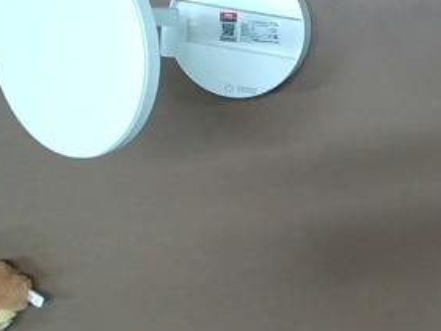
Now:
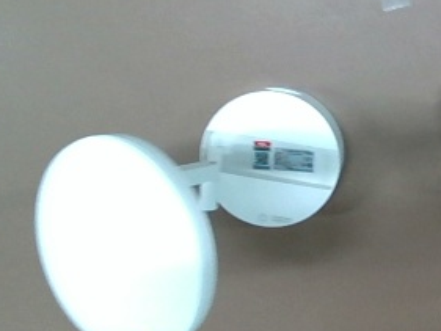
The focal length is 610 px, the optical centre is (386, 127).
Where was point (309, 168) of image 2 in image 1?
[275, 40]
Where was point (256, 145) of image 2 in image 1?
[223, 16]
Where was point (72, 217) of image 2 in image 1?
[24, 20]
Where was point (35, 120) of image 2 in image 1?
out of view
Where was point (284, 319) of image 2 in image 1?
[252, 198]
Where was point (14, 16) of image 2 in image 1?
out of view
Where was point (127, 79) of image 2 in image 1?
out of view
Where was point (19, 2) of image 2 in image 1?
out of view
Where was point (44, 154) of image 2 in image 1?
hidden
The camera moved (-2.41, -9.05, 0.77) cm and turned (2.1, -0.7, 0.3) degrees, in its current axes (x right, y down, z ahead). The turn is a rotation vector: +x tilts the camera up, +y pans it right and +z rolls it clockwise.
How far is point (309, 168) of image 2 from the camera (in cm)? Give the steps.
In image 1: (275, 40)
Lens distortion: small
With the camera's turn undone = (275, 40) rotated by (-2.1, 0.7, -0.3) degrees = (283, 63)
Parallax in y = 63 − 168 = -105 px
Pixels from centre = 63 − 127 = -64 px
Depth = (focal length × move down − pixels from centre × move ahead) ÷ parallax = (610 × (-9.05) − (-64) × 0.77) ÷ (-105) = (-5520.5 − (-49.28)) ÷ (-105) = -5471.22 ÷ (-105) = 52.1 cm
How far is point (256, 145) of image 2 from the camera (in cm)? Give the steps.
In image 1: (223, 16)
Lens distortion: small
With the camera's turn undone = (223, 16) rotated by (-2.1, 0.7, -0.3) degrees = (231, 40)
Parallax in y = 40 − 145 = -105 px
Pixels from centre = 40 − 127 = -87 px
Depth = (focal length × move down − pixels from centre × move ahead) ÷ parallax = (610 × (-9.05) − (-87) × 0.77) ÷ (-105) = (-5520.5 − (-66.99)) ÷ (-105) = -5453.51 ÷ (-105) = 51.9 cm
